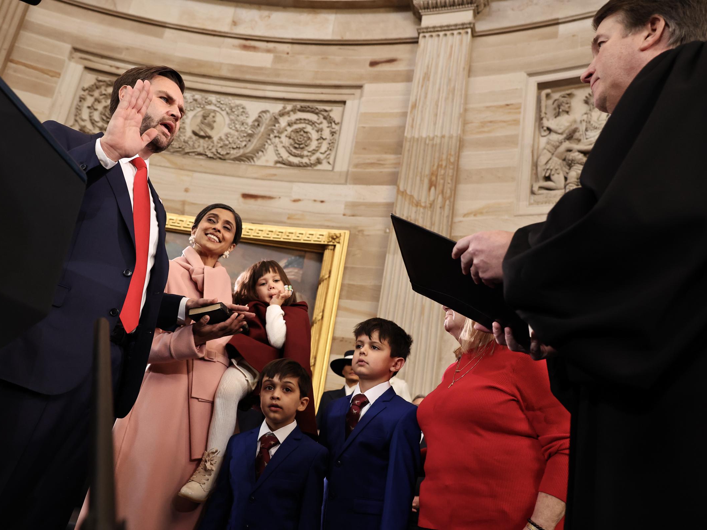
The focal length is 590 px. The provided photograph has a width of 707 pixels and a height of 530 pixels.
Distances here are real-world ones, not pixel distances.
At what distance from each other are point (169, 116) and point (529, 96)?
5336mm

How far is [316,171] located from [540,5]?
3.37m

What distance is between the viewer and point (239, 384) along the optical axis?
3205mm

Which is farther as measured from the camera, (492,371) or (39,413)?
(492,371)

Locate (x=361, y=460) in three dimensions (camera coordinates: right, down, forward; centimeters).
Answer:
(4, 95, 289)

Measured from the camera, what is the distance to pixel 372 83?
25.1ft

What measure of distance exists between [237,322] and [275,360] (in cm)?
69

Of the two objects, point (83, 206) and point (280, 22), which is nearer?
point (83, 206)

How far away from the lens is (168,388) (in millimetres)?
2895

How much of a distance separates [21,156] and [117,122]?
0.99 m

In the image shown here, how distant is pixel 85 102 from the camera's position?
24.9 feet

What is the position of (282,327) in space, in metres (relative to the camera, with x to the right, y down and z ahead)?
(-0.43, 0.38, 3.57)

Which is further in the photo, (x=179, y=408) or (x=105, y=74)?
(x=105, y=74)

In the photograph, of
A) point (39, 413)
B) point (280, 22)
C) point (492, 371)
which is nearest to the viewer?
point (39, 413)

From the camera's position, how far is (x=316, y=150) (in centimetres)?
752

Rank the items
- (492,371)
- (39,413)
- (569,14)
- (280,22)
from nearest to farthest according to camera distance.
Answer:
(39,413) → (492,371) → (569,14) → (280,22)

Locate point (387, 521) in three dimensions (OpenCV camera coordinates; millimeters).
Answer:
(152, 1126, 2605)

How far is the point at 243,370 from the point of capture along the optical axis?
3334 mm

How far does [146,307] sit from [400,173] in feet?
16.0

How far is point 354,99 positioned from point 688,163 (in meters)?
6.89

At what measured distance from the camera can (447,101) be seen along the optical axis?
23.0 feet

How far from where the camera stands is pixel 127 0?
8.06 m

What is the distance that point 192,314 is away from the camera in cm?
260
